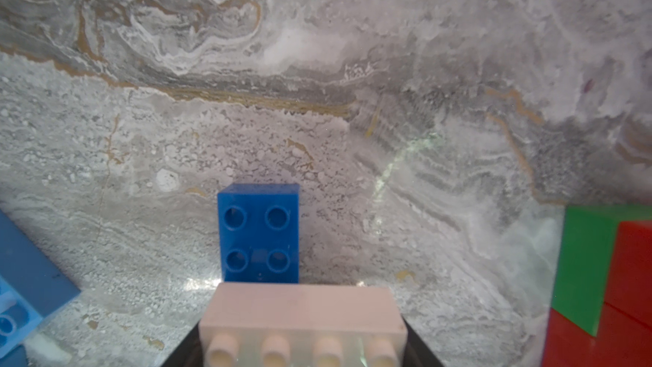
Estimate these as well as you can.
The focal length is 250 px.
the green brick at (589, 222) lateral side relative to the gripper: right
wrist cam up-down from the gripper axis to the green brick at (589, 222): up by 1.1in
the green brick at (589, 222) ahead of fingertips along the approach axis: 1.0in
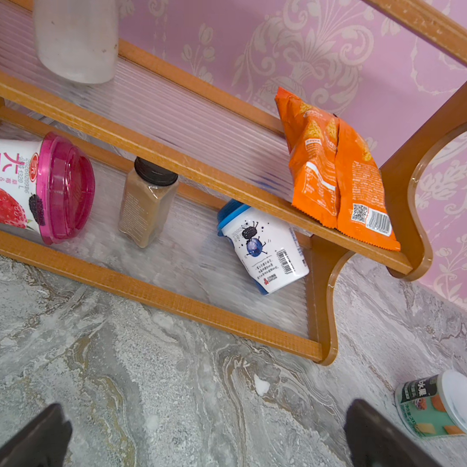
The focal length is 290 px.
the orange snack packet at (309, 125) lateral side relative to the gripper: right
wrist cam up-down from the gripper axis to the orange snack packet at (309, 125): up by 2.6in
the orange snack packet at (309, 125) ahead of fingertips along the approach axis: 8.5in
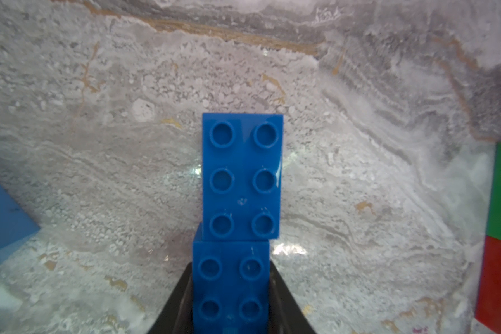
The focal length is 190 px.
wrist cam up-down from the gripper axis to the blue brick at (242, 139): up by 2.5in
